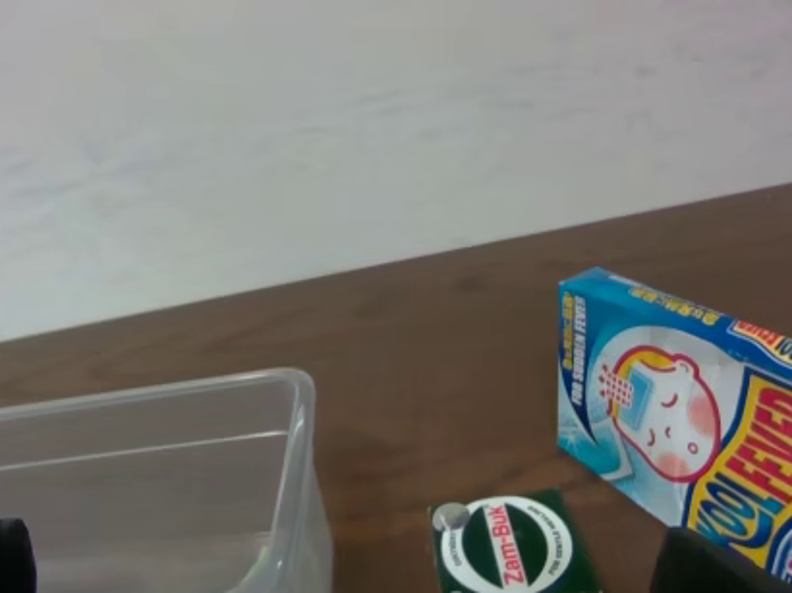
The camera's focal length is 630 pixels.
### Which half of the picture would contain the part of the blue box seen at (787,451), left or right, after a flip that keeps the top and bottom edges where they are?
left

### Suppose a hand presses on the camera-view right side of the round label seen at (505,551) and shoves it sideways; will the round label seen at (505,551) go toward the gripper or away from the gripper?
toward the gripper

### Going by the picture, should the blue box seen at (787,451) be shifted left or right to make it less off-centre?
left

